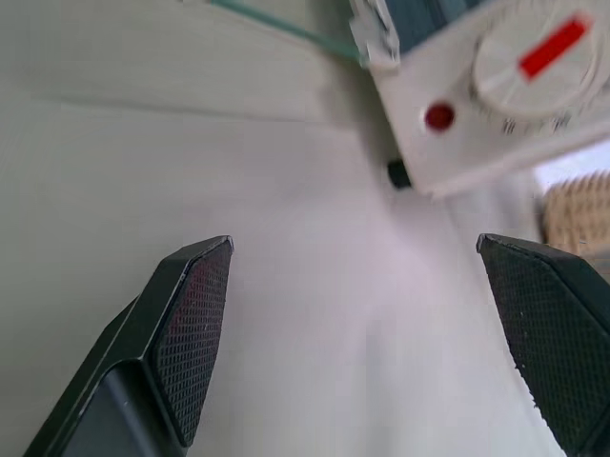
what is distance between the spot at pixel 374,429 and the spot at pixel 516,89
[cm] Round it.
15 centimetres

what is distance between the spot at pixel 554,257 and the spot at pixel 198,384
[cm] Round it.
7 centimetres

what is distance between the spot at pixel 121,370 and the spot at pixel 433,36
[cm] Round it.
17 centimetres

The spot at pixel 433,36 closer than the spot at pixel 198,384? (yes/no)
no

Which is closer to the camera if you compare the spot at pixel 121,370 and the spot at pixel 374,429?
the spot at pixel 121,370

Give me the depth of the spot at pixel 516,89. [cm] Round it.
15 centimetres

